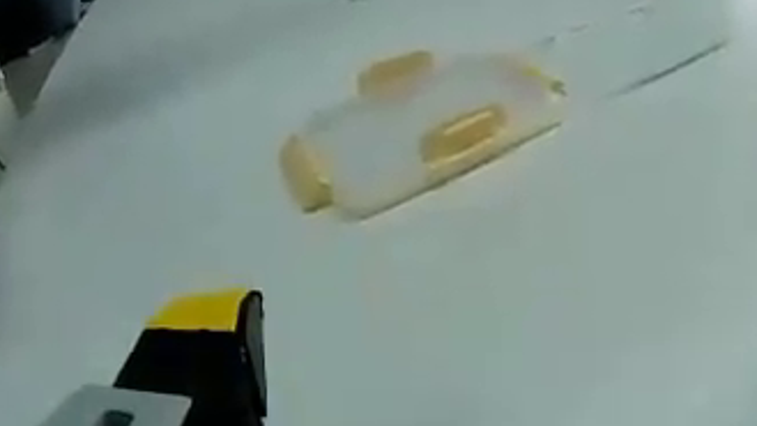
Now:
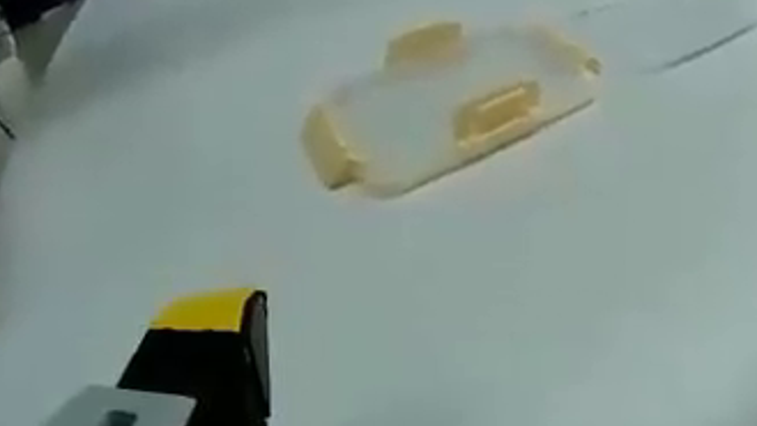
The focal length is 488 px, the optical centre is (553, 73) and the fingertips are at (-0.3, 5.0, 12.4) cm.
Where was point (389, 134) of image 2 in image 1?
[361, 159]
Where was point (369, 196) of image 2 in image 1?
[342, 219]
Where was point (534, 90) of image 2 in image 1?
[502, 113]
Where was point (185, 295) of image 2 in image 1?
[179, 296]
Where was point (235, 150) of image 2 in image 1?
[217, 177]
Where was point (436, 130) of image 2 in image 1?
[406, 153]
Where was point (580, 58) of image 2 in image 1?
[547, 81]
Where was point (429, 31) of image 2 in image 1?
[400, 59]
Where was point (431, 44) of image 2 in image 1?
[402, 72]
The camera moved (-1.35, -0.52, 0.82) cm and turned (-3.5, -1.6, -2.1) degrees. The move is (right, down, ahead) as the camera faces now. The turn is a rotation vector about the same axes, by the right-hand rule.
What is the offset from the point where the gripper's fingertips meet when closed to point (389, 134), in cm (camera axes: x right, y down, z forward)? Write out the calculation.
Same point in image 1: (361, 159)
Lens distortion: too large to triangulate
Depth ≈ 28.0 cm
Right of the camera ≈ -9.8 cm
Down from the camera ≈ 3.7 cm
From the fingertips = (right, down, depth) - fingertips = (-9.8, 3.7, 28.0) - (-0.3, 5.0, 12.4) = (-9.5, -1.3, 15.6) cm
Between the fingers? no
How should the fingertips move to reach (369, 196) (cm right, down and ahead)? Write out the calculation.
Same point in image 1: (342, 219)
Lens distortion: too large to triangulate
Depth ≈ 24.8 cm
Right of the camera ≈ -10.1 cm
Down from the camera ≈ 6.8 cm
From the fingertips = (right, down, depth) - fingertips = (-10.1, 6.8, 24.8) - (-0.3, 5.0, 12.4) = (-9.8, 1.8, 12.4) cm
Between the fingers? no
